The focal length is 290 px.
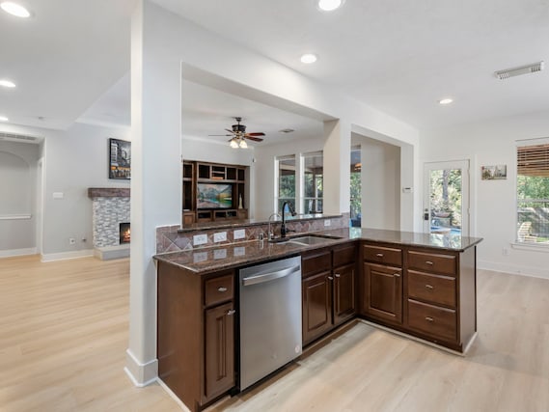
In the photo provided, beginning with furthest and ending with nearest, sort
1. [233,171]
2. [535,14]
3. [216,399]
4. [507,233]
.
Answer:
1. [233,171]
2. [507,233]
3. [535,14]
4. [216,399]

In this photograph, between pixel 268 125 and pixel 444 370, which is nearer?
pixel 444 370

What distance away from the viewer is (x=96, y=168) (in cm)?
621

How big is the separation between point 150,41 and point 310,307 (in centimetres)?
233

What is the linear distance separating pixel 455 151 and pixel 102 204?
716 centimetres

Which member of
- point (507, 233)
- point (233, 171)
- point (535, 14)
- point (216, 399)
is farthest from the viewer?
point (233, 171)

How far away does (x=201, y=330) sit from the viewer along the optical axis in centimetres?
166

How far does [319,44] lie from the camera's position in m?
2.63

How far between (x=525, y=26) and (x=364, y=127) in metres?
2.12

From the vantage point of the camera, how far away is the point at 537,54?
2749 millimetres

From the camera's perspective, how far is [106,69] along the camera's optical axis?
125 inches

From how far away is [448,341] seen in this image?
2.40 m

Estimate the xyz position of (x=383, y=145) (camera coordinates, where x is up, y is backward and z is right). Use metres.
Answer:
(1.31, -6.25, 2.36)

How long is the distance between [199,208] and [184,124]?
2.40 metres

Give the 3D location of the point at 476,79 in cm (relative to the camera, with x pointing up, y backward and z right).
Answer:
(148, -337, 237)

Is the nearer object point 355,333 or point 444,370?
point 444,370

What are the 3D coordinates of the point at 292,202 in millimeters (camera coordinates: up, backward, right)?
(99, -7460, 475)

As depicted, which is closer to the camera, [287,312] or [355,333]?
[287,312]

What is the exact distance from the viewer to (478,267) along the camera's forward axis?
5248 millimetres

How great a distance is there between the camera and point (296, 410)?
1.76 m

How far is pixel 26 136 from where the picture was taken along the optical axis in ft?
18.7

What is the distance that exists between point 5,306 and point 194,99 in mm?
3483

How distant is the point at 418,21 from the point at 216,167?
20.5 ft
